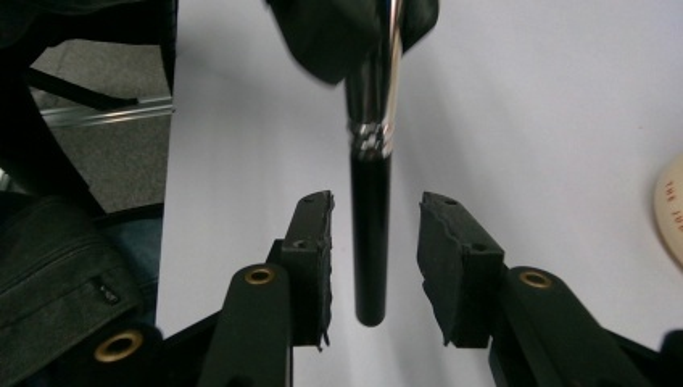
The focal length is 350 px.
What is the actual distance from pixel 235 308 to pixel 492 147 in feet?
0.661

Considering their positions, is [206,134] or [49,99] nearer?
[206,134]

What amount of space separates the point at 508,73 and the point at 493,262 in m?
0.227

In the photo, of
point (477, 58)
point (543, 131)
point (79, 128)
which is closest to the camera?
point (543, 131)

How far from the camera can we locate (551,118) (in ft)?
0.755

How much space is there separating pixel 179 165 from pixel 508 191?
201 mm

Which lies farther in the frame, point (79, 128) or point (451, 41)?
point (79, 128)

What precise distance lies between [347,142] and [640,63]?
0.737 feet

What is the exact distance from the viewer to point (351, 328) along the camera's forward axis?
0.169 metres

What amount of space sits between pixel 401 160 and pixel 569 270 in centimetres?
10.7

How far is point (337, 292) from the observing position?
0.584 feet

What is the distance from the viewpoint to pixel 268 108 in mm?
242

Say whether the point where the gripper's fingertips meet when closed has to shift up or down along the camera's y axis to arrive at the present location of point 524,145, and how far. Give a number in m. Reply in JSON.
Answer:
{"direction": "up", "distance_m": 0.036}

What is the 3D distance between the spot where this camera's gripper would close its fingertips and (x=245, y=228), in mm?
107

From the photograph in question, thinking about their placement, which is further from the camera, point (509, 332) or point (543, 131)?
point (543, 131)

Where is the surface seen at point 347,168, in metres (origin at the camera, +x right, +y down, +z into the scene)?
(0.004, -0.015, 0.215)

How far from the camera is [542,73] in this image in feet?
0.824

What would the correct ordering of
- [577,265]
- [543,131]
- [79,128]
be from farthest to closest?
[79,128] > [543,131] > [577,265]

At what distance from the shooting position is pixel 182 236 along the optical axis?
0.645 feet

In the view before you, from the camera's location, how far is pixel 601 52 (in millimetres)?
260

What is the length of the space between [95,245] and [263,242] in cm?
16.6

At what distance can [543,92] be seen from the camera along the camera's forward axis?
24.2cm

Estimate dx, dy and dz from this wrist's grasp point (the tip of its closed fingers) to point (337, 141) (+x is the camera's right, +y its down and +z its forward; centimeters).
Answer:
(-1.1, -4.0, 11.4)

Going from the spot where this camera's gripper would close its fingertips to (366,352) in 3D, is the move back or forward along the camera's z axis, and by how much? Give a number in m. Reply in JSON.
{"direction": "forward", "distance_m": 0.051}

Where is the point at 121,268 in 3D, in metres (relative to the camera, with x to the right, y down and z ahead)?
(-0.164, 0.056, 0.260)

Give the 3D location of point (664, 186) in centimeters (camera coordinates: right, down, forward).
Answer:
(16.6, -0.4, 17.8)

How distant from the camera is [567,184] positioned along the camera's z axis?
205 mm
